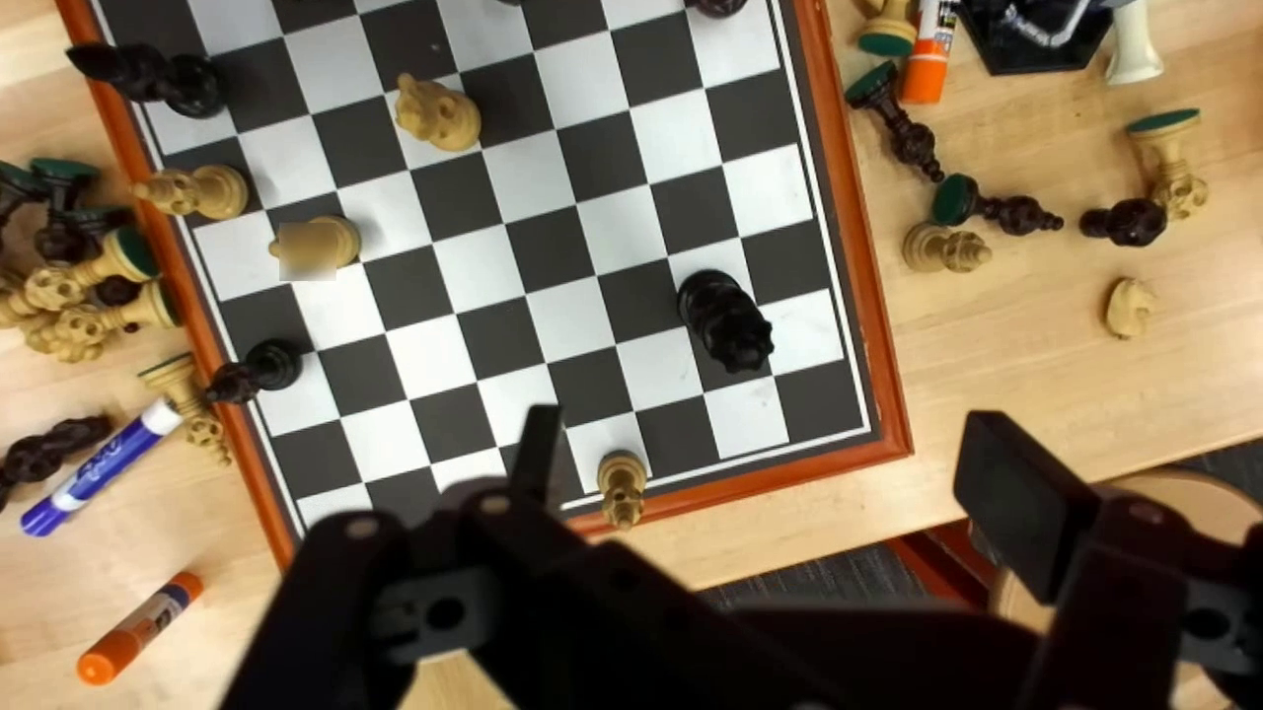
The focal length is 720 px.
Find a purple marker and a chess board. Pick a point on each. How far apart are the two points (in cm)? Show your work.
Purple marker: pixel (160, 420), depth ≈ 40.1 cm
Chess board: pixel (655, 169), depth ≈ 37.8 cm
Offset in the image plane ≈ 30.4 cm
Depth offset = 40.1 - 37.8 = 2.3 cm
Distance = √(offset in the image plane² + depth offset²) = √(30.4² + 2.3²) = 30.5 cm
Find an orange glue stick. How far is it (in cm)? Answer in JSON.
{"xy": [138, 629], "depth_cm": 38.7}
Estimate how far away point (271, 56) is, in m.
0.366
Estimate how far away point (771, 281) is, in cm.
39.1
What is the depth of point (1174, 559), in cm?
10.4
